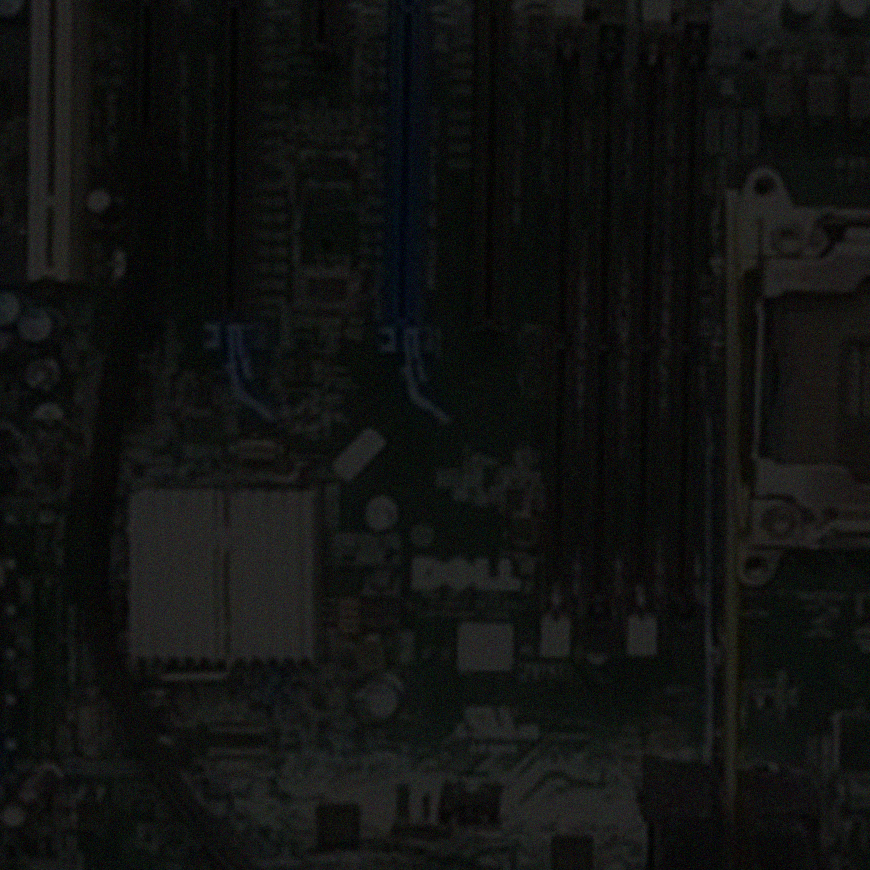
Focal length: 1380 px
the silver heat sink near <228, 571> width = 46mm
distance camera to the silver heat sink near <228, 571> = 333mm
